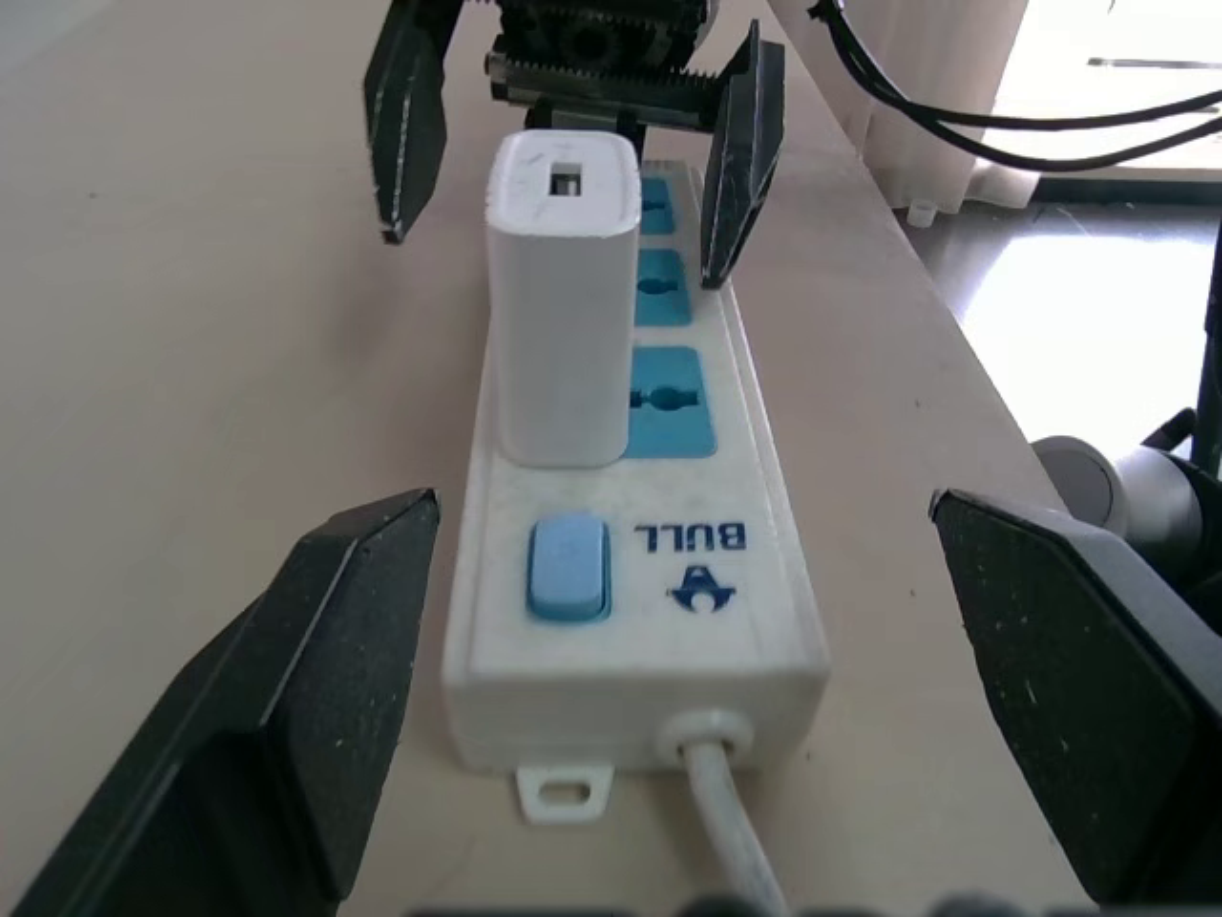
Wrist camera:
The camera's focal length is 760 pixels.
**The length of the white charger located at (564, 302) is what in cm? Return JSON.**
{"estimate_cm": 5.7}

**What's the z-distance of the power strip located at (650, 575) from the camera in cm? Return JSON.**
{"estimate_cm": 11.5}

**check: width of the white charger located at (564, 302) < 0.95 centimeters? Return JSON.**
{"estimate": false}

